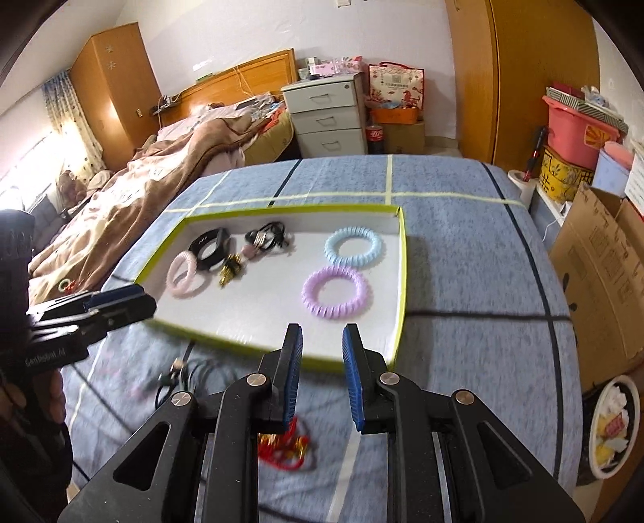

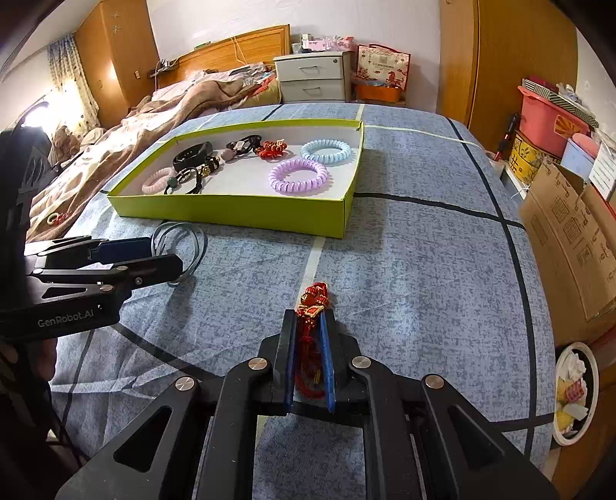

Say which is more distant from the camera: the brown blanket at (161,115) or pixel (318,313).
The brown blanket at (161,115)

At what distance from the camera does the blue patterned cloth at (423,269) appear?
Around 13.7 centimetres

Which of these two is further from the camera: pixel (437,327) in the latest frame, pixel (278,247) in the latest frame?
Pixel (278,247) in the latest frame

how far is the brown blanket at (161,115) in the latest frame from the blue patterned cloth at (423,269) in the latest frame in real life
Around 141.0 centimetres

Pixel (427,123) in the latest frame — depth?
Around 28.9 centimetres

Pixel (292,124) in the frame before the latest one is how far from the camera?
Around 123.1 centimetres

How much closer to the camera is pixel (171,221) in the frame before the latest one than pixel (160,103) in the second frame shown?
89.0 centimetres

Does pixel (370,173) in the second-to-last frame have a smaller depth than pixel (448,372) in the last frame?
No

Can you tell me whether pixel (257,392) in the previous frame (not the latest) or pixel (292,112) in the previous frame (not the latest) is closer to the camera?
Pixel (257,392) in the previous frame (not the latest)

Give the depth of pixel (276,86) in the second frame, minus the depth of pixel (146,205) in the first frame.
52.7 centimetres

